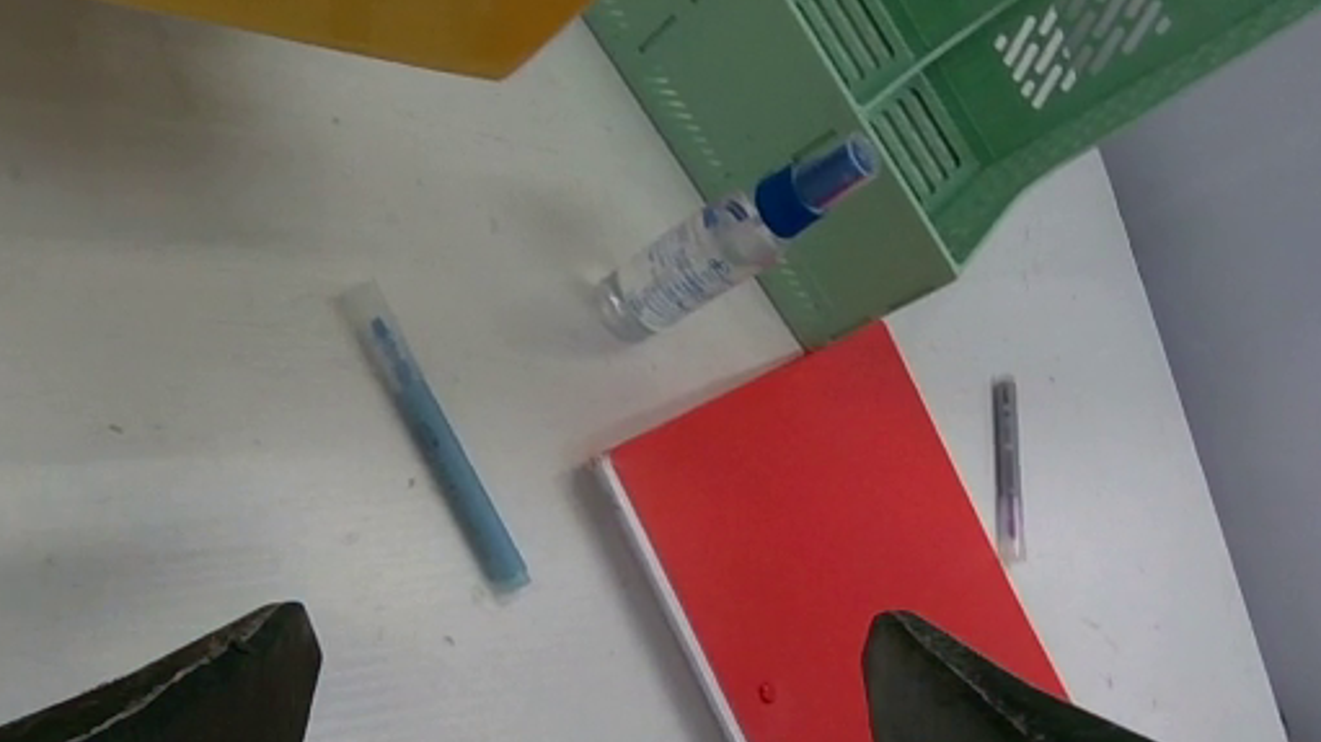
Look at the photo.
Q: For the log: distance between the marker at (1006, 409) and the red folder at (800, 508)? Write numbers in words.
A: Twenty-two centimetres.
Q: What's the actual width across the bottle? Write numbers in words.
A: Three centimetres.
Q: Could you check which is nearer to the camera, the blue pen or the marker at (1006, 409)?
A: The blue pen.
